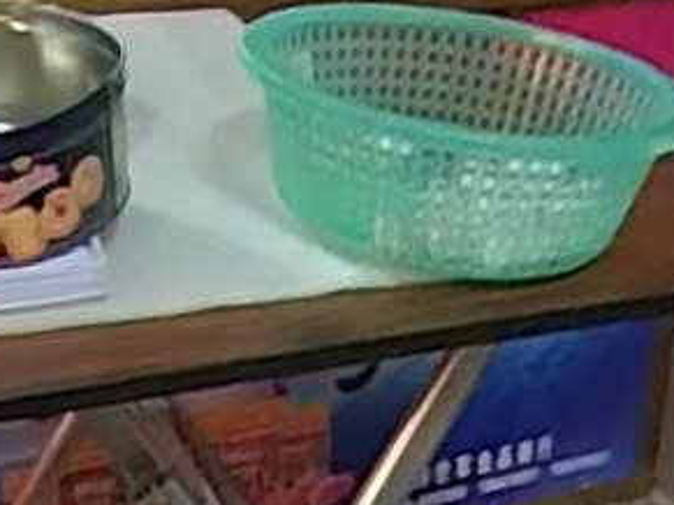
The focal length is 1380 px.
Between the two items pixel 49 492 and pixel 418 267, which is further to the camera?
pixel 49 492

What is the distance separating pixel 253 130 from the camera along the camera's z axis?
0.987m

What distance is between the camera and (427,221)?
701 mm

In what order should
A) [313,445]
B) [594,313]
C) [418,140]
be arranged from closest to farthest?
[418,140] < [594,313] < [313,445]

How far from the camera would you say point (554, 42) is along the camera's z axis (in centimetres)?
85.3

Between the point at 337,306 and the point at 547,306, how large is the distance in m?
0.112

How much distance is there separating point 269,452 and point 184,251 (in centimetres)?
79.3

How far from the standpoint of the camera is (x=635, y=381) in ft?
5.681

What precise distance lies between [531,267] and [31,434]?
74.6cm

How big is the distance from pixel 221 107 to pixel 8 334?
1.048 ft

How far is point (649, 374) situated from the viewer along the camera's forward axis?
173.0 centimetres

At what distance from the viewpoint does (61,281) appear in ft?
2.223

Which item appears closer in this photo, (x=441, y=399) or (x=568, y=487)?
(x=441, y=399)

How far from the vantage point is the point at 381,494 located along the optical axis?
0.842 meters

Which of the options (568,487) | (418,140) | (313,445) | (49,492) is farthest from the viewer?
(568,487)

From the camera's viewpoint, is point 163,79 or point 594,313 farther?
point 163,79

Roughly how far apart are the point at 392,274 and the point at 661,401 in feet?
3.710

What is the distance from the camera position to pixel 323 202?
28.99 inches

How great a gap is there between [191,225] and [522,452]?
963mm

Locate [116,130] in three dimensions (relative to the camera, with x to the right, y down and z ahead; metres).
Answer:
(-0.113, -0.063, 0.704)

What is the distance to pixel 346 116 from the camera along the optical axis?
69.5 centimetres

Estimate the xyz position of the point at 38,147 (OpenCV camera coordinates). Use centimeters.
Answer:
(-14.6, -5.1, 66.4)

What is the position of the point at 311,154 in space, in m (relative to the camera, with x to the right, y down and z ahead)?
(-0.013, -0.052, 0.734)
